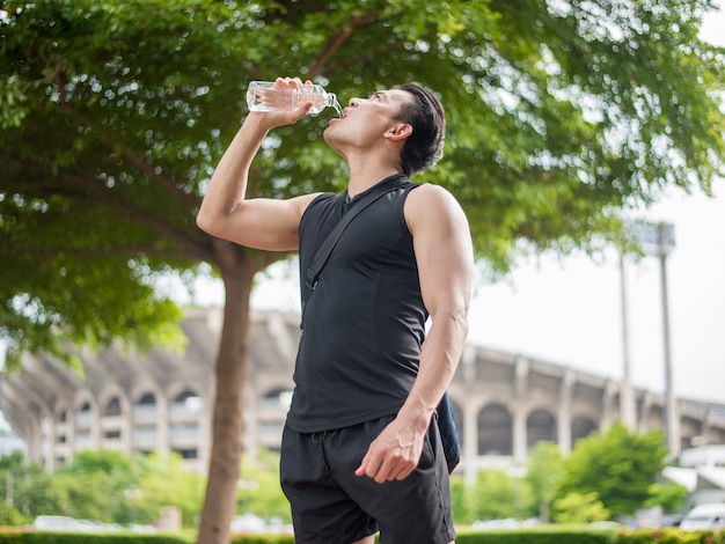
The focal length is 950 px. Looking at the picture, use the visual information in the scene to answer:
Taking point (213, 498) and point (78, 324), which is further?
point (78, 324)

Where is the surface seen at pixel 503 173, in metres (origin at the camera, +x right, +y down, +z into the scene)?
(1.51, -1.06, 10.14)

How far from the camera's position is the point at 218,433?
10977mm

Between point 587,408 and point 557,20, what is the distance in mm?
58979

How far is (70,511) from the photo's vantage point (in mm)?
52875

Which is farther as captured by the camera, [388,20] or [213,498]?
[213,498]

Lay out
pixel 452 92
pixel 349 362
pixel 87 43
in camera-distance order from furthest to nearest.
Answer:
pixel 452 92
pixel 87 43
pixel 349 362

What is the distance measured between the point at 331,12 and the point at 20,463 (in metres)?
53.7

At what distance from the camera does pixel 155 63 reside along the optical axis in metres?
8.43

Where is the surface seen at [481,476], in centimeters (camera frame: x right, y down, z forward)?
(677, 1166, 5394)

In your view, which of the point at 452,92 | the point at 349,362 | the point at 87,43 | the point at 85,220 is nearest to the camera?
the point at 349,362

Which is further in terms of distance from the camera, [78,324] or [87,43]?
[78,324]

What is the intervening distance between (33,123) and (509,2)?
192 inches

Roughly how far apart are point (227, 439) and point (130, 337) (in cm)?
449

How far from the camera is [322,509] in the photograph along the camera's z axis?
2.31 m

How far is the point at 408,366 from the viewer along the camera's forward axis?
88.2 inches

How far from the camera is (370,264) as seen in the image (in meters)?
2.28

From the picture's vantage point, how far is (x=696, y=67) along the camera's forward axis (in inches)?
384

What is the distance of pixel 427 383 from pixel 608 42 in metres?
8.60

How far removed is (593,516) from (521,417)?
21.5 m

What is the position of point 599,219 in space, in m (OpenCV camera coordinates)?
(3.15, -0.70, 12.58)

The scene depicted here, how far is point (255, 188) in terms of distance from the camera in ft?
33.7

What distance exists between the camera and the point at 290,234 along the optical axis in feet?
8.86
